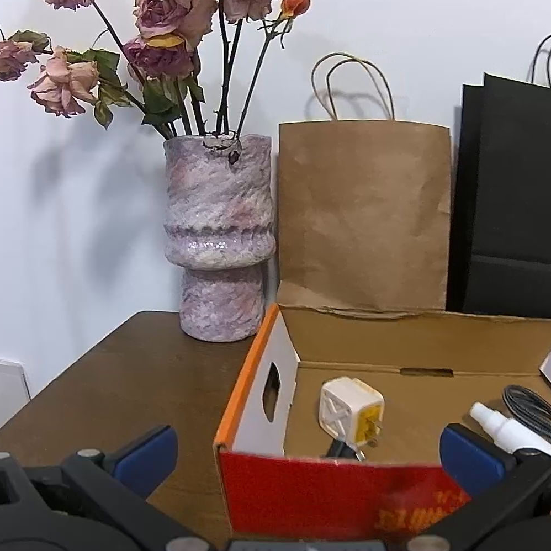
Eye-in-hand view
Is there more horizontal room between the brown paper bag at x=362, y=187 and the left edge of the photo than between it and the right edge?
Answer:
yes
If the gripper is at the image centre, which way, right or left, must it move in the image to reach the cardboard box at x=433, y=365?
Answer:
right
If an object at the centre and the brown paper bag at x=362, y=187 were listed from left to right, would the brown paper bag at x=362, y=187 be listed after or before the centre object?
Answer:
after
